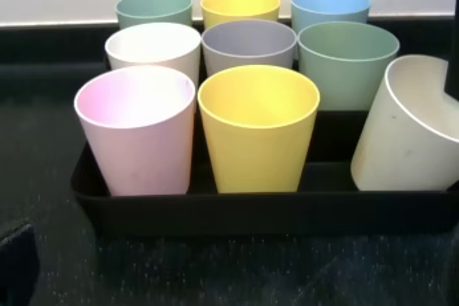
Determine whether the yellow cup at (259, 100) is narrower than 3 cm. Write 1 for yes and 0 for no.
0
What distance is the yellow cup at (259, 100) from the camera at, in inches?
13.3
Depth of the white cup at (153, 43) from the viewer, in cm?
39.7
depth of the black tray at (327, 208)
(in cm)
28.6
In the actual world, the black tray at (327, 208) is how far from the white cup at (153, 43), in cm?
21.7
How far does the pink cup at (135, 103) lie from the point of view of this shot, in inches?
13.0
